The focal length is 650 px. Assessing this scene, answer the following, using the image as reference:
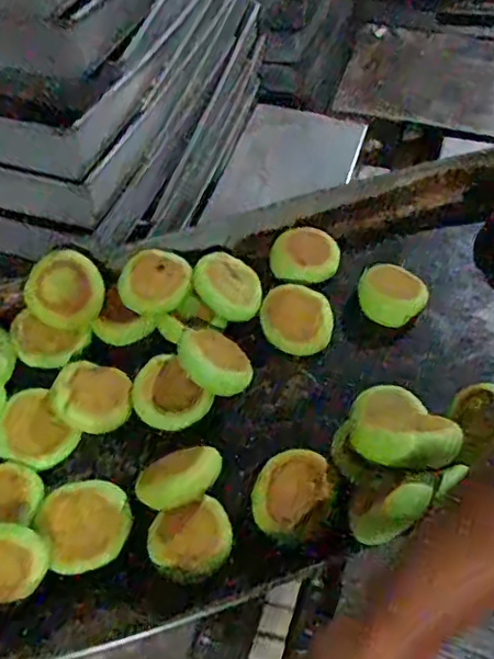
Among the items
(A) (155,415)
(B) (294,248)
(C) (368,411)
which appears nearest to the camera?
(C) (368,411)

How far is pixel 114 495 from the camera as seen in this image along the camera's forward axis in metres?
0.614

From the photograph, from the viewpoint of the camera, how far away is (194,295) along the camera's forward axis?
689 millimetres

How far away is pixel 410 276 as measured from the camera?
2.311ft

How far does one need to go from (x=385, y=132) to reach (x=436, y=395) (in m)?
0.426

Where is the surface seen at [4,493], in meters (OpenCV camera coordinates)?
(-0.216, 0.147, 0.612)

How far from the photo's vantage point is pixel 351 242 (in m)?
0.768

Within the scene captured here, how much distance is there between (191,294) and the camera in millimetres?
689

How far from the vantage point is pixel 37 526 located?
23.04 inches

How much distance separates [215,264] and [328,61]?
594 mm

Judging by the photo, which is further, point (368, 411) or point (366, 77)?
point (366, 77)

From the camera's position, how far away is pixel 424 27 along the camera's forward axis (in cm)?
99.4

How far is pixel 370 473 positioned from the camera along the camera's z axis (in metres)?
0.529

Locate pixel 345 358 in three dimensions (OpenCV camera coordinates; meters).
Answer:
(0.103, 0.030, 0.675)

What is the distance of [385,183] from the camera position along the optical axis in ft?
2.524

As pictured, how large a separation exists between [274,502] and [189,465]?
0.273ft

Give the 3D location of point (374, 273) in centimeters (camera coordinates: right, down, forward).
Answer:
(14.0, -6.1, 69.9)

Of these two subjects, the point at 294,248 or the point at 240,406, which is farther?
the point at 294,248

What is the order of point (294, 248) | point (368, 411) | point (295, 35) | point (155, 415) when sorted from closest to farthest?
point (368, 411) → point (155, 415) → point (294, 248) → point (295, 35)

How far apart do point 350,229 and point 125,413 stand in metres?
0.335

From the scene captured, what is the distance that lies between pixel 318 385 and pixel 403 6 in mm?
711

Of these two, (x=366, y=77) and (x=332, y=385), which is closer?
(x=332, y=385)

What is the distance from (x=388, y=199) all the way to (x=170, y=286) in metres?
0.286
